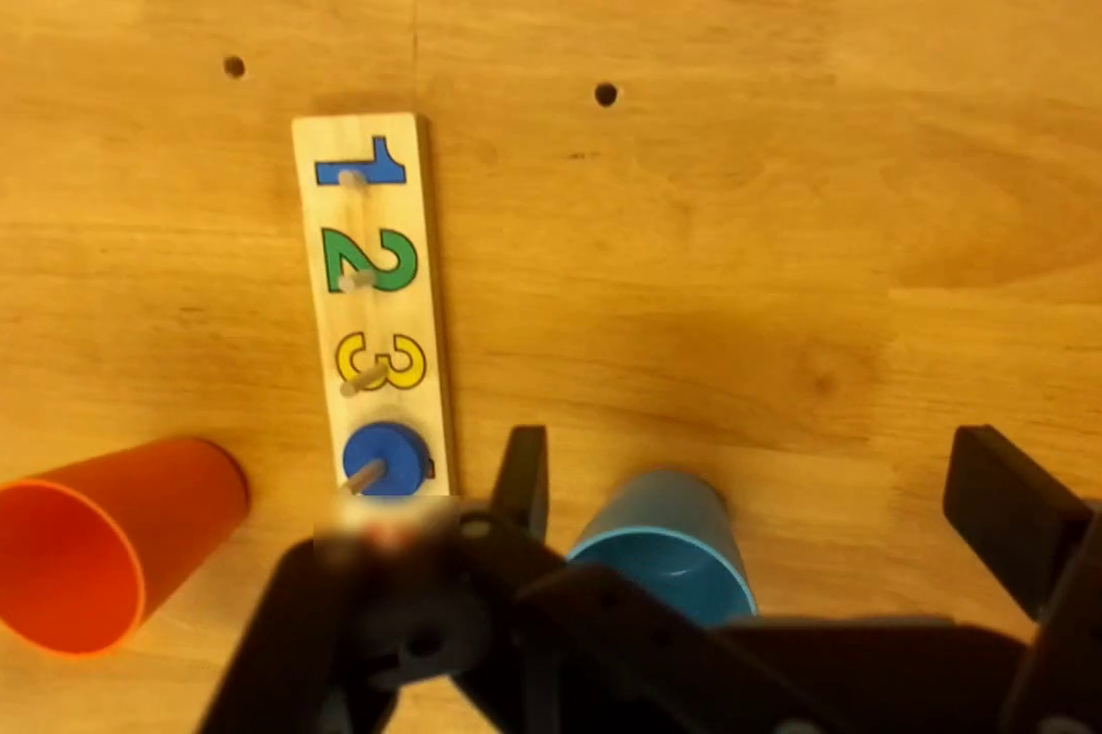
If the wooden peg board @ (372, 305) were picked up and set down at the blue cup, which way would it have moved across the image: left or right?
right

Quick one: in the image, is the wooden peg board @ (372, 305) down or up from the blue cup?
up

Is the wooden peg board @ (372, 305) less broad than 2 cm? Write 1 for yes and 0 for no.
0

